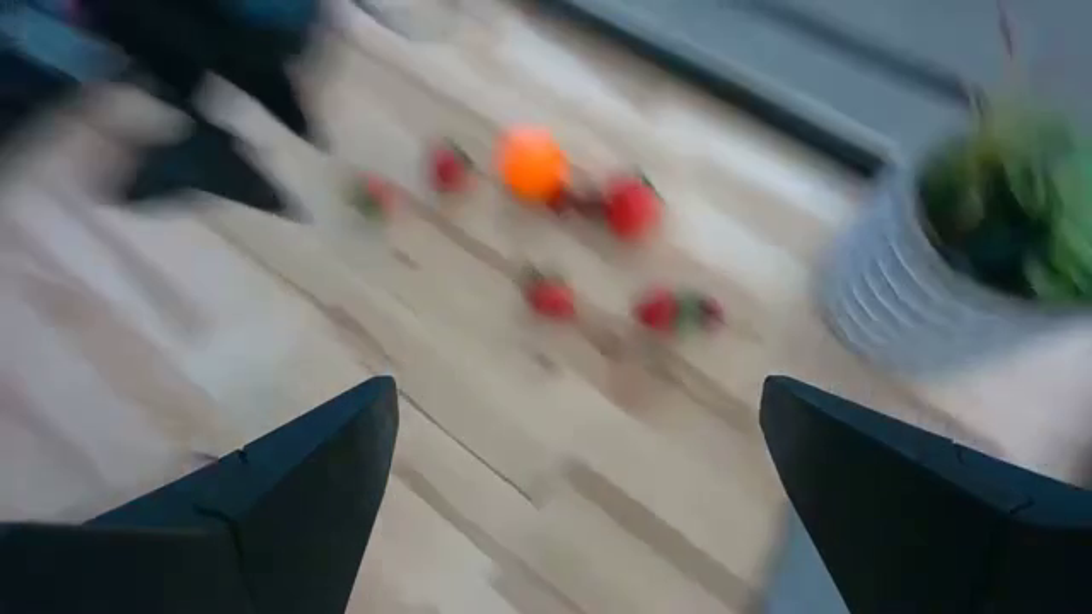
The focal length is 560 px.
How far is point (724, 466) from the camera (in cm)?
37.5
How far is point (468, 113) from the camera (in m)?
0.49
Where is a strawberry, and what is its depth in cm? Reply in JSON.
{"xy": [453, 164], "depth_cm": 45.4}
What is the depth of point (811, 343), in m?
0.40
